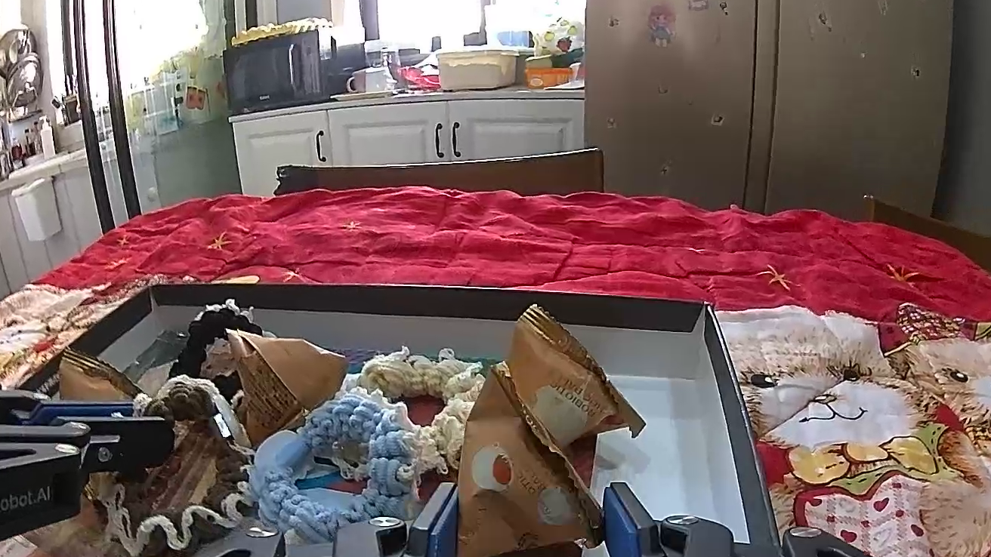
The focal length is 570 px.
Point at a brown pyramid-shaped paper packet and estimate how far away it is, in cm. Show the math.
Location: (560, 380)
Opposite edges: (515, 326), (600, 432)
Span in the image = sqrt((600 - 515)^2 + (432 - 326)^2) = 136 px
Actual span: about 4.8 cm
Distance = focal length * actual span / span in the image = 570 * 4.8 / 136 = 20.1 cm
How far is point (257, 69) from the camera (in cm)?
168.6
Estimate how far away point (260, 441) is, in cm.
20.1
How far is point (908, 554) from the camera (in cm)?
15.5
